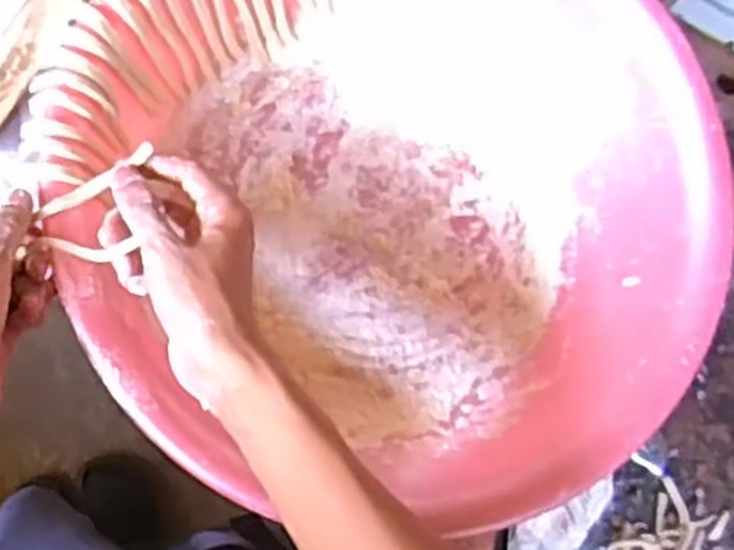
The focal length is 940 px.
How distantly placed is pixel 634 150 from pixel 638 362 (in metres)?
0.149

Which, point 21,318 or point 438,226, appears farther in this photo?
point 438,226

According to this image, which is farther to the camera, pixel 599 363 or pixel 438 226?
pixel 438 226

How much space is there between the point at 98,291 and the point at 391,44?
0.303 metres

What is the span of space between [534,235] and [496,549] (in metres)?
0.224

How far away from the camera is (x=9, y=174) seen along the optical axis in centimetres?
64.0

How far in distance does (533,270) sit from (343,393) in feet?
0.542

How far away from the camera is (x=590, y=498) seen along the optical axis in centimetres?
66.6

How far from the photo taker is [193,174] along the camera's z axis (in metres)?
0.533

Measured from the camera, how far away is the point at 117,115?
0.586 m

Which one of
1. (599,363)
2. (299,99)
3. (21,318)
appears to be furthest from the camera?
(299,99)

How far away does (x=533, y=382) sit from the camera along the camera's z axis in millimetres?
663

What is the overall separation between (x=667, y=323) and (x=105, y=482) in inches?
38.03

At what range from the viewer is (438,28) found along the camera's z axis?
0.702 metres

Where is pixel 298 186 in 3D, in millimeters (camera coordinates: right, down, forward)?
(-53, -64, 684)

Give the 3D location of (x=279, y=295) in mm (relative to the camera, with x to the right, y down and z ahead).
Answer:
(-65, 15, 667)

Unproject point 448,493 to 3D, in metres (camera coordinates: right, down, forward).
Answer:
(0.045, 0.131, 0.577)

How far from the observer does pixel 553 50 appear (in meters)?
0.684

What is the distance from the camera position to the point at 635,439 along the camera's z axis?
1.909 ft

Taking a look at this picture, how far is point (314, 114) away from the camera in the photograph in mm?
703

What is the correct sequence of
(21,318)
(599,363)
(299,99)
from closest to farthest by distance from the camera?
(21,318) < (599,363) < (299,99)

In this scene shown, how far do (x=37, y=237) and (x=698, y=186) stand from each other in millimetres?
412
